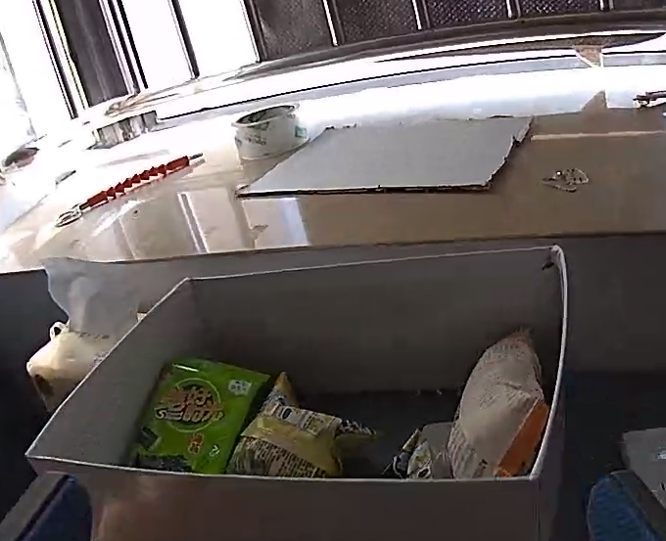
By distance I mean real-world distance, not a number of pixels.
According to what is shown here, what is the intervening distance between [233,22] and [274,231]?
1.676ft

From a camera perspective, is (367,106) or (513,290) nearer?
(513,290)

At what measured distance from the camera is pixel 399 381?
0.458 meters

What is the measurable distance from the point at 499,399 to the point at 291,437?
0.149 metres

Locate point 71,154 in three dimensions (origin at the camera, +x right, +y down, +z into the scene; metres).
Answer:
(-0.453, -0.207, 0.967)

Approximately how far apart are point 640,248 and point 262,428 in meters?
0.286

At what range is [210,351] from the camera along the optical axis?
1.614 feet

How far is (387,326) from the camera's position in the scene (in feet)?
1.435

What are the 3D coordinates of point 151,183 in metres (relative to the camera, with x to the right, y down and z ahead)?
(-0.243, -0.119, 0.780)

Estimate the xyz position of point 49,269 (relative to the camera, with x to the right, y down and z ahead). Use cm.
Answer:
(-26.5, -0.4, 52.1)

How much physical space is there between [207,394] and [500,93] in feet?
1.833

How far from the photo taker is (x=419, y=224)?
464mm

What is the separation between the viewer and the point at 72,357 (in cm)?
49.0

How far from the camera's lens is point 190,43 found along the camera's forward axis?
2.962 feet

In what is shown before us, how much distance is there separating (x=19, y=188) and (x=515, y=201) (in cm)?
75.6

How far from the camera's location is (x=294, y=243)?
487mm

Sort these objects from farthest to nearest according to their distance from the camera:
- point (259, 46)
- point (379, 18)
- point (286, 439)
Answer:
point (259, 46), point (379, 18), point (286, 439)

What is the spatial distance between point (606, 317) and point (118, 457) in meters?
0.366

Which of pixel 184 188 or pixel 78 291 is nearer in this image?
pixel 78 291

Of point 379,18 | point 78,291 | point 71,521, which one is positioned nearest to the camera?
point 71,521

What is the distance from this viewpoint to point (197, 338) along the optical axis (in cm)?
47.9

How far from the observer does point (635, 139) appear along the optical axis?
524 mm

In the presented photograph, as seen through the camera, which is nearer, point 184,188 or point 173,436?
point 173,436
